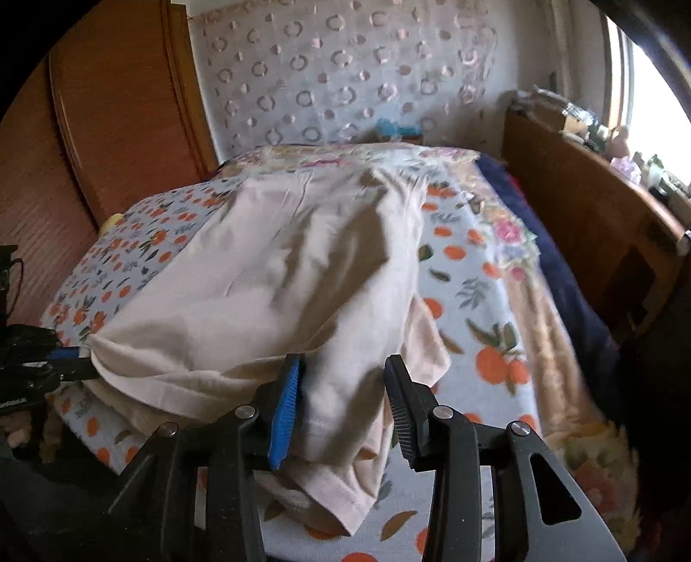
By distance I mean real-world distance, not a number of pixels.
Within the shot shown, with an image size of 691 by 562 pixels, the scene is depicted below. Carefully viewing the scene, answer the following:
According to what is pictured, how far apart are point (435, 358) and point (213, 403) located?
0.430ft

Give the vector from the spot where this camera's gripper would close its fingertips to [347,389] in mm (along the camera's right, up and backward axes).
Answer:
(2, -1, 17)

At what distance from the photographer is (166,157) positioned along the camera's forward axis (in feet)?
3.169

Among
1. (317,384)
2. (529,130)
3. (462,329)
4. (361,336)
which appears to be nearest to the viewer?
(317,384)

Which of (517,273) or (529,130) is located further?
(529,130)

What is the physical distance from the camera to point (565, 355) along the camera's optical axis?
1.343ft

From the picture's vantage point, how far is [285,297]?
0.206 m

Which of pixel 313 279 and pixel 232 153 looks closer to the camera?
pixel 313 279

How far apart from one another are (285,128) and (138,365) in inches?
89.09

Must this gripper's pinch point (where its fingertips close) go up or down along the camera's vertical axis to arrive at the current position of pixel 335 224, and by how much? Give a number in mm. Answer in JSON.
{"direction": "up", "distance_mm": 111}

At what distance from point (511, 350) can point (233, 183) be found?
516 millimetres

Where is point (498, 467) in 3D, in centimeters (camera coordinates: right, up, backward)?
(4.7, -5.0, -6.1)

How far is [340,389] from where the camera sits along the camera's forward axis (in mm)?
111

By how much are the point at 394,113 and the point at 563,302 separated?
183.3 centimetres

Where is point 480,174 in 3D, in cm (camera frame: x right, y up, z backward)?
(63.6, 57.3, -103.9)

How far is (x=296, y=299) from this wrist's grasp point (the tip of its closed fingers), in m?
0.089

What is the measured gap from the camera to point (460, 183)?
0.976 metres

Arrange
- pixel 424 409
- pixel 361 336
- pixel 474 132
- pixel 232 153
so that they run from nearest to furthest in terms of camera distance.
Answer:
pixel 424 409, pixel 361 336, pixel 474 132, pixel 232 153

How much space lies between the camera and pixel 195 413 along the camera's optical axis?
0.408 feet

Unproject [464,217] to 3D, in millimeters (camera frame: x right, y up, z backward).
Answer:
(146, 97, -290)

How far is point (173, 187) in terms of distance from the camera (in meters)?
1.059

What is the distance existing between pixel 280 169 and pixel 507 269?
1078mm

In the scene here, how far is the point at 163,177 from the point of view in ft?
3.213

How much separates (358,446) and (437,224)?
9.94 inches

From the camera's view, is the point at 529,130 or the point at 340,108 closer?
the point at 529,130

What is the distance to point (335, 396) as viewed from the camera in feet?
0.356

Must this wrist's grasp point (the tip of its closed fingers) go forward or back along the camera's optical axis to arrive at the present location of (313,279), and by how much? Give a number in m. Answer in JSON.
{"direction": "forward", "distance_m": 0.083}
